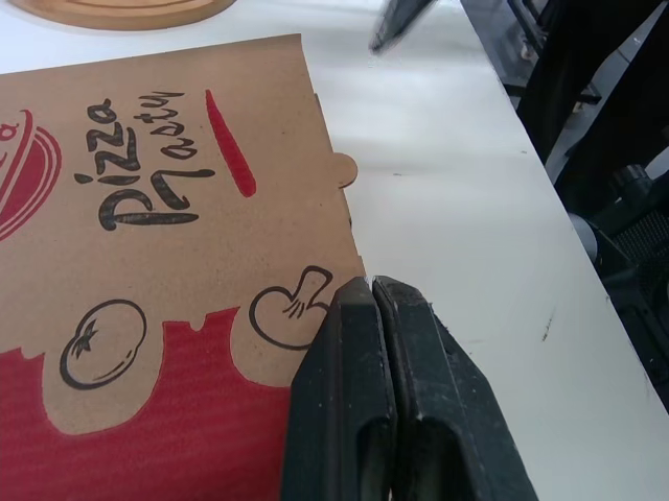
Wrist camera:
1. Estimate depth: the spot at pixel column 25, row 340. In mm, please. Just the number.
103
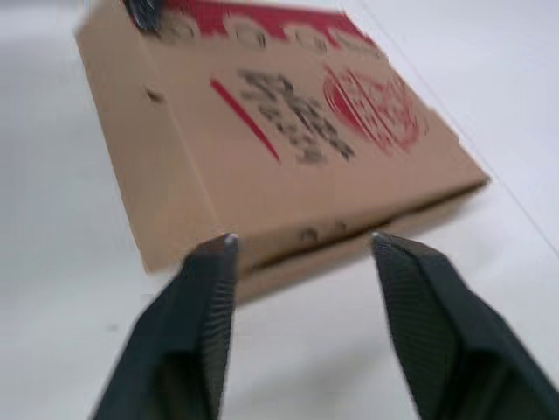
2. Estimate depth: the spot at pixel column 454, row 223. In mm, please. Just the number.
248
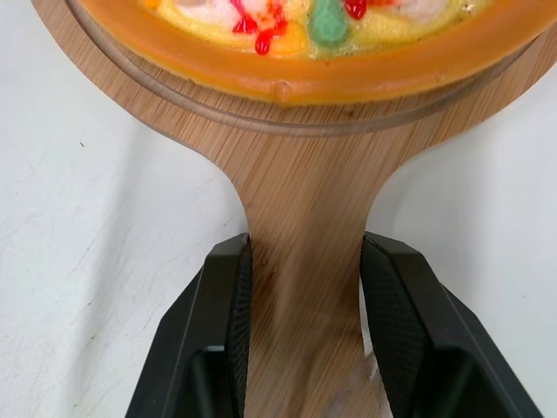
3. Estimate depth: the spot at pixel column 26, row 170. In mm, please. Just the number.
111
